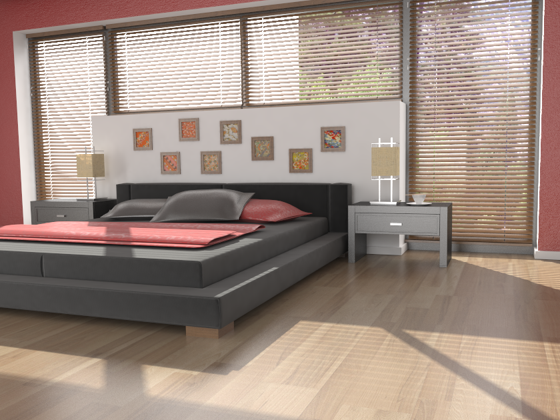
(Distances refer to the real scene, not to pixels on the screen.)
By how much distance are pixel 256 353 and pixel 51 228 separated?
196cm

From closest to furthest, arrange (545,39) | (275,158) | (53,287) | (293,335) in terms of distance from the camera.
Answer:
1. (293,335)
2. (53,287)
3. (545,39)
4. (275,158)

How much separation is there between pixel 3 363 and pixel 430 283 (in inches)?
95.0

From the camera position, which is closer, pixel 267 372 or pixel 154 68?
pixel 267 372

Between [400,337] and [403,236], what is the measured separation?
241 cm

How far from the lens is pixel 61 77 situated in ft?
19.7

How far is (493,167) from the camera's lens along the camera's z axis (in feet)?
15.3

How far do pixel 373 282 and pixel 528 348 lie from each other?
1359mm

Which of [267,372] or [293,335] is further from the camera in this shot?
[293,335]

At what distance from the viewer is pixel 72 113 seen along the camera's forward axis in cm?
601

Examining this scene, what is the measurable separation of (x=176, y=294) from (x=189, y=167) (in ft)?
9.23

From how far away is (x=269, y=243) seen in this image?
3.47 metres

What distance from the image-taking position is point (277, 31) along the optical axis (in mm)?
5226

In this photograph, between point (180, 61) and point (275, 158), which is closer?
point (275, 158)

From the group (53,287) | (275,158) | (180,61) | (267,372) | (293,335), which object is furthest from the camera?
(180,61)

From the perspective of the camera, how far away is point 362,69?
493 cm

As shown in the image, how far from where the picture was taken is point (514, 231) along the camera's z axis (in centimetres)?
463

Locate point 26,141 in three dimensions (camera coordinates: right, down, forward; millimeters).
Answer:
(-2655, -715, 6151)

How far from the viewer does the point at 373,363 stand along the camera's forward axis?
2.22 meters

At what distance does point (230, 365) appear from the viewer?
87.1 inches

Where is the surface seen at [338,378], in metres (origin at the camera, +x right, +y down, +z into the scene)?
(0.20, 0.59, 2.07)

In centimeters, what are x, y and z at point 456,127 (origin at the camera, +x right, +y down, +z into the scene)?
(141, -66, 477)

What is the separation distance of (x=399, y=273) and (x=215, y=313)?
70.7 inches
